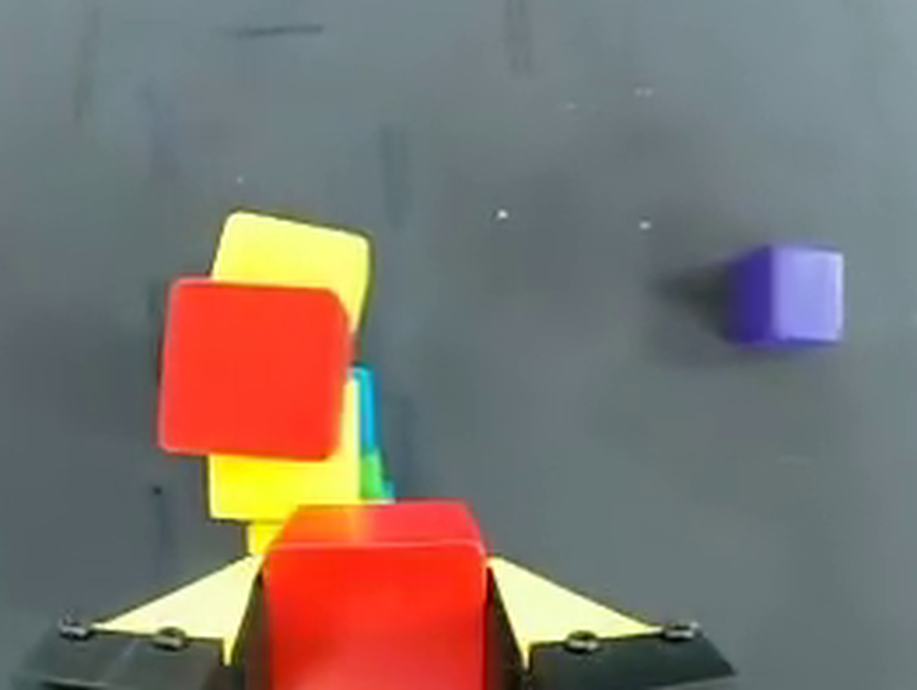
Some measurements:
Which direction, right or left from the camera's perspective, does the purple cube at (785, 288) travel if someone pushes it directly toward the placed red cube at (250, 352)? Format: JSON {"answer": "left"}
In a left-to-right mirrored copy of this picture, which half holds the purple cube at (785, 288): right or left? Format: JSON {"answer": "left"}
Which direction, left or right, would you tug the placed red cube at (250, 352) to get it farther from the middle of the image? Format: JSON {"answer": "left"}
